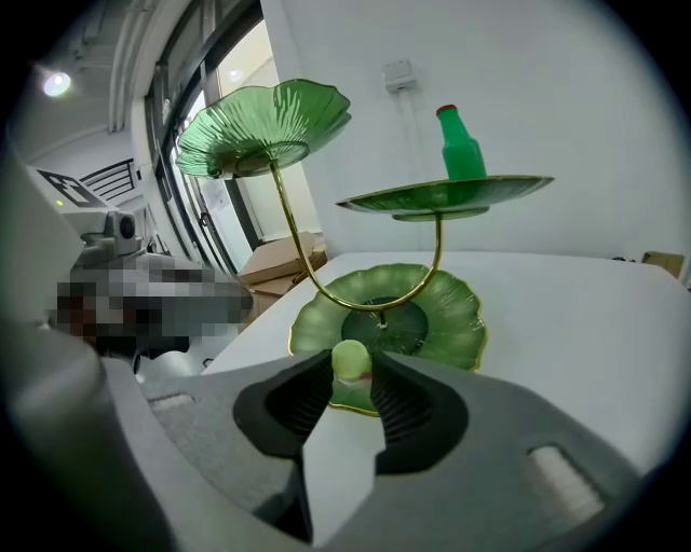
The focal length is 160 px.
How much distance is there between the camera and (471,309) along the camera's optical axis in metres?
0.162

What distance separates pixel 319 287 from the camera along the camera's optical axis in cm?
19.6

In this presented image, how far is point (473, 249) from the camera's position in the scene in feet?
1.419

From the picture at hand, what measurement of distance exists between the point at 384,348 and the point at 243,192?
147.8 cm

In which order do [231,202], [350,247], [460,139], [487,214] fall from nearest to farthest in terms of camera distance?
1. [460,139]
2. [487,214]
3. [350,247]
4. [231,202]

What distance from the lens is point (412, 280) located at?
0.877 feet

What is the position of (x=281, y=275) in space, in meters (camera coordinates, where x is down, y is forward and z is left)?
(0.010, 0.518, 0.227)

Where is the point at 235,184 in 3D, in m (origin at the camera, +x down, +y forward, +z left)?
(-0.705, 1.060, 0.912)

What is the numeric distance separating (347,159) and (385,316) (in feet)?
1.548

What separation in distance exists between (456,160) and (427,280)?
5.18 inches

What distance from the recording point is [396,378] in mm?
75

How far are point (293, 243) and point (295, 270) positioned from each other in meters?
0.132

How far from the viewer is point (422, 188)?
7.0 cm

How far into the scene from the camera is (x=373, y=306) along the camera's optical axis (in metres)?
0.205

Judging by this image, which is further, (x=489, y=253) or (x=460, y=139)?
(x=489, y=253)

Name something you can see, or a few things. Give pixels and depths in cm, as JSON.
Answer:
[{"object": "lowest dish", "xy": [431, 314], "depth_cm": 20.6}]

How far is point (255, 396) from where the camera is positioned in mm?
46

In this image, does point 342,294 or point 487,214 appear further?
point 487,214
